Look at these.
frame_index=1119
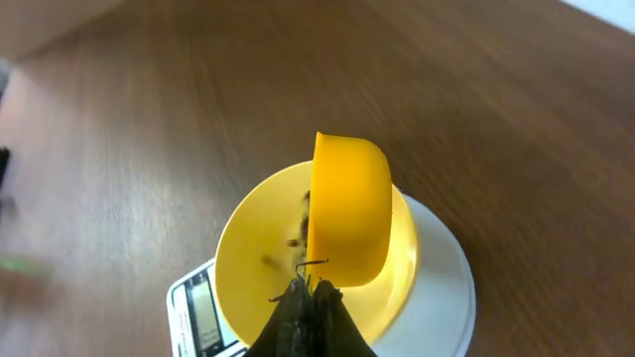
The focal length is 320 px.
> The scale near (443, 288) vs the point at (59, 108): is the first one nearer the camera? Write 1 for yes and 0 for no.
1
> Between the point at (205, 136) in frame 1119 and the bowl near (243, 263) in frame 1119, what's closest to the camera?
The bowl near (243, 263) in frame 1119
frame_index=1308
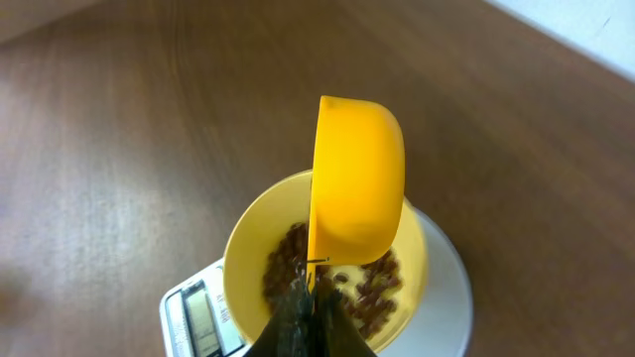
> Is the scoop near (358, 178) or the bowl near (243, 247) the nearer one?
The scoop
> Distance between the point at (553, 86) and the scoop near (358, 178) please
33 centimetres
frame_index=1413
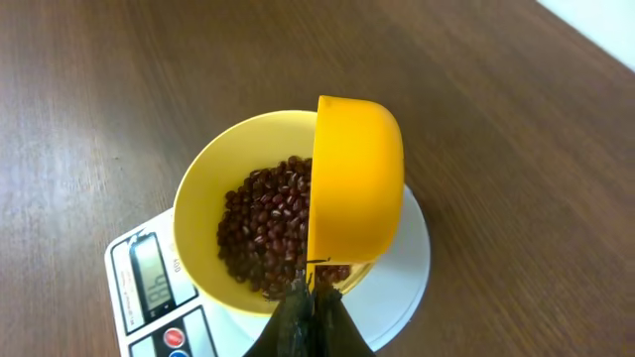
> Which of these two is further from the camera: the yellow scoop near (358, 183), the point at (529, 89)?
The point at (529, 89)
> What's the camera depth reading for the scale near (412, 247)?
20 centimetres
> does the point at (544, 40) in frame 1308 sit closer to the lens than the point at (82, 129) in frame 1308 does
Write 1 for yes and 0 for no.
1
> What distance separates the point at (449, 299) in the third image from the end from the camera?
19 centimetres
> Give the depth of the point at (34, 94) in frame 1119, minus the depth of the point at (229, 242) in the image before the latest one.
40 centimetres
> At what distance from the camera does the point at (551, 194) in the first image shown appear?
25 centimetres
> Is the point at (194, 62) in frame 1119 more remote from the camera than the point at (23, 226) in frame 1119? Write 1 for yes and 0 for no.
1
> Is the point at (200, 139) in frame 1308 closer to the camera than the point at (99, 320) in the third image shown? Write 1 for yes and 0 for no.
0
